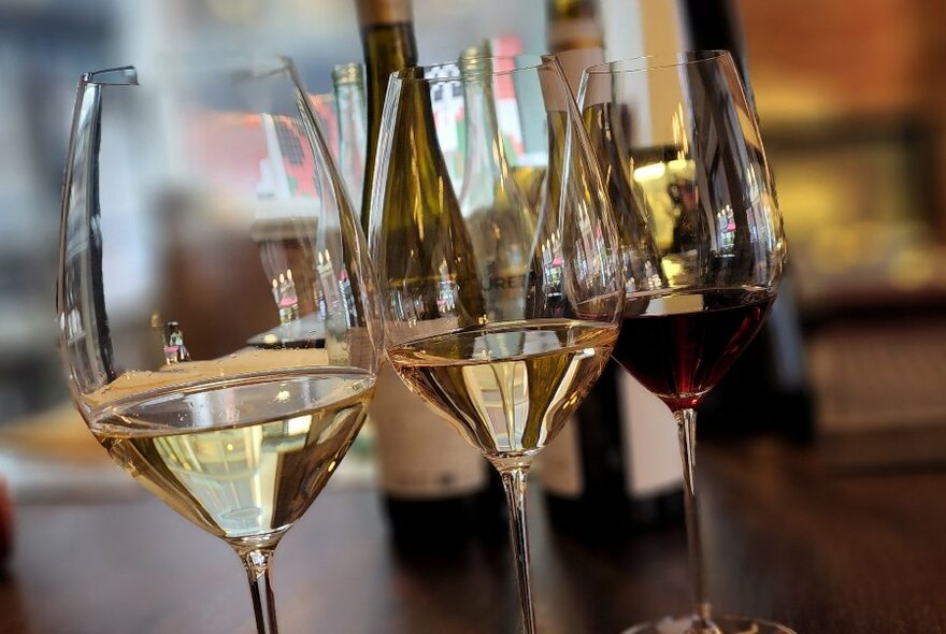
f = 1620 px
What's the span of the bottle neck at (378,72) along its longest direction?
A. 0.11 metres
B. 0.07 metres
A
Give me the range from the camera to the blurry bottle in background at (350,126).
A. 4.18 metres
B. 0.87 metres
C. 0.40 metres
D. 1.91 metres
B
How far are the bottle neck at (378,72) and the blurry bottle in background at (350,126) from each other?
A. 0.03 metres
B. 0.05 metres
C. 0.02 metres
B
